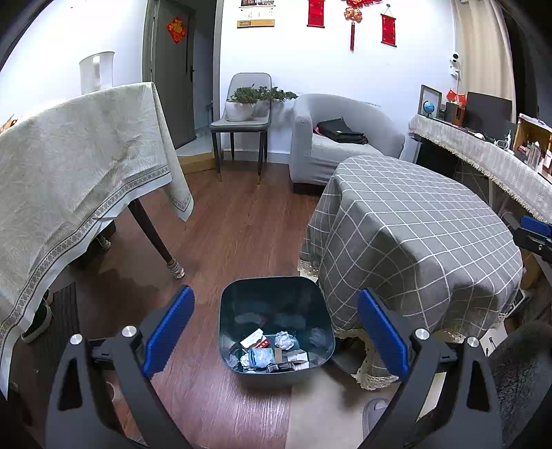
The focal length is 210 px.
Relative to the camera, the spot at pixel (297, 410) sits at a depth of 44.0 centimetres.
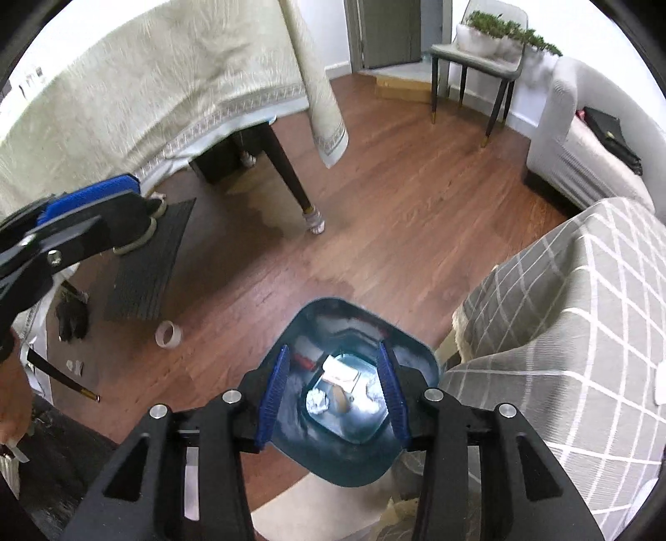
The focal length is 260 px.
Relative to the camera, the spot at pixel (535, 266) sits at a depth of 18.1 centimetres.
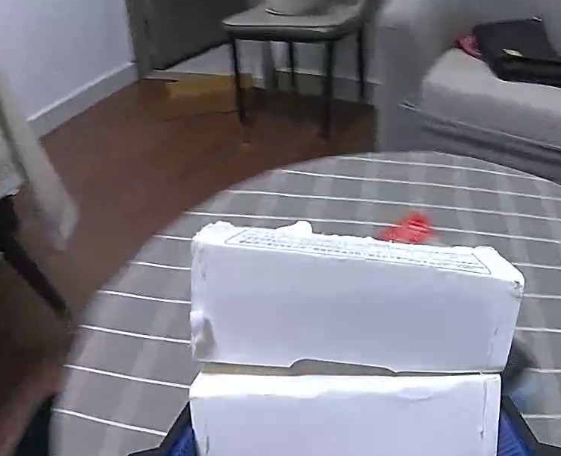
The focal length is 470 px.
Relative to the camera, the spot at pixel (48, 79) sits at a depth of 194.3 centimetres.
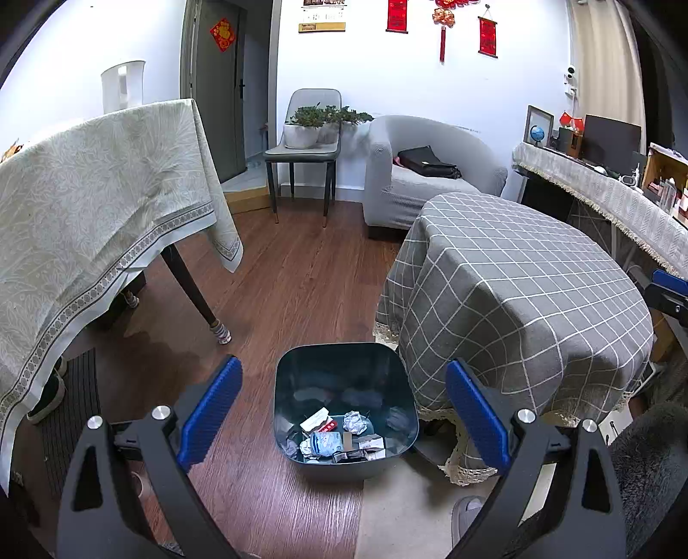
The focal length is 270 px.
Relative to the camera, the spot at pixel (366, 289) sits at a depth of 108.3 centimetres.
